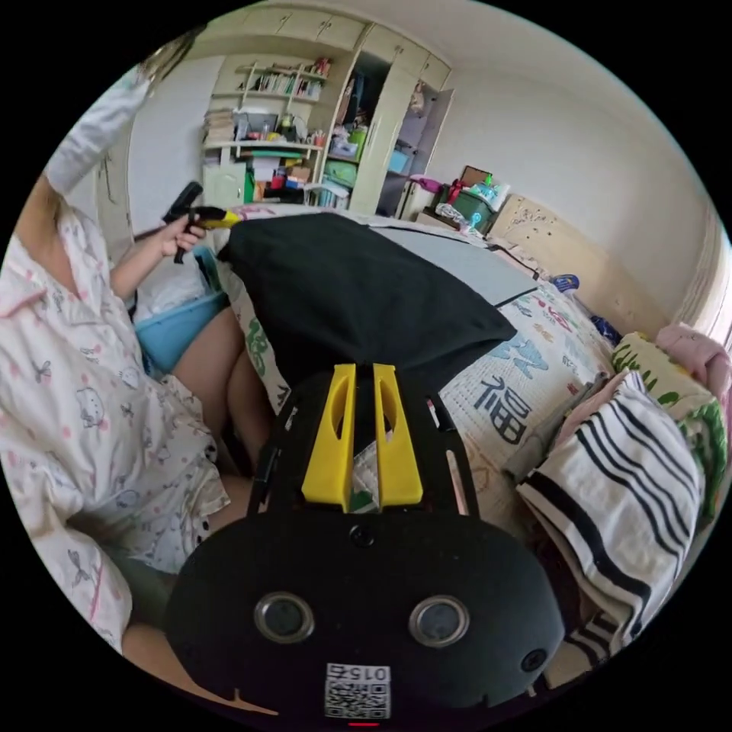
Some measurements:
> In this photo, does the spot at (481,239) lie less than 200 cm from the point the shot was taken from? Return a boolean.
false
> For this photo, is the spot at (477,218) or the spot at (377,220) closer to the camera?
the spot at (377,220)
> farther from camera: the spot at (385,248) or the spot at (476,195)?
the spot at (476,195)
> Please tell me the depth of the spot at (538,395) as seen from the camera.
57 cm
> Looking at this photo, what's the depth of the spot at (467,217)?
349 cm
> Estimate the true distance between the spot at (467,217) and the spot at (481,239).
63 cm
